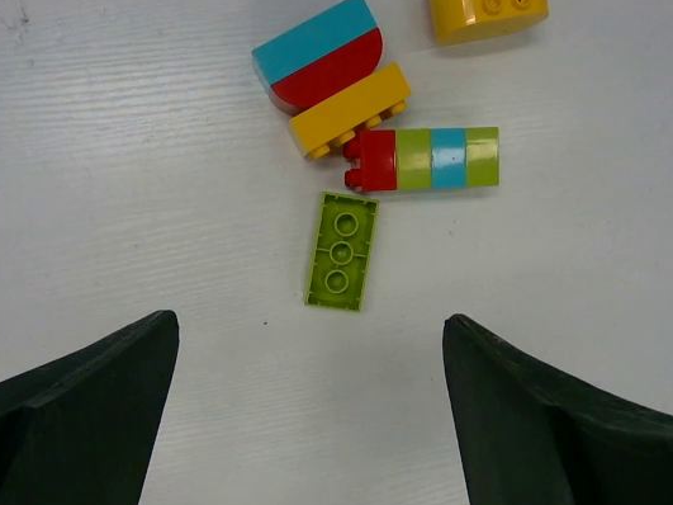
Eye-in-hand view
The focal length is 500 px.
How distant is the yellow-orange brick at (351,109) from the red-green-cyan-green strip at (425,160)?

Around 47 mm

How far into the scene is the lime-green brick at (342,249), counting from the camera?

Around 280 mm

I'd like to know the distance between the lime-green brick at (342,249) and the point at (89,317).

Around 148 mm

